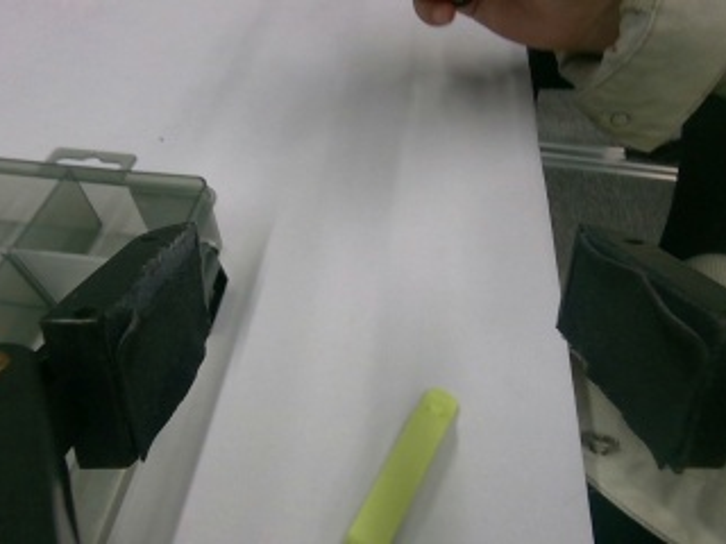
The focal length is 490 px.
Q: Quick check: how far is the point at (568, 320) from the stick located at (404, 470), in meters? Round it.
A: 0.09 m.
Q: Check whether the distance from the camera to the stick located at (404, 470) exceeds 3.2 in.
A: Yes.
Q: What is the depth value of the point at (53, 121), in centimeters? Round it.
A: 30 cm.
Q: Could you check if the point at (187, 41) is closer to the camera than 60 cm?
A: Yes.
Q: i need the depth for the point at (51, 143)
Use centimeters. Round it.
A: 28 cm.
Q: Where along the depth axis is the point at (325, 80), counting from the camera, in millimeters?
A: 326 mm.
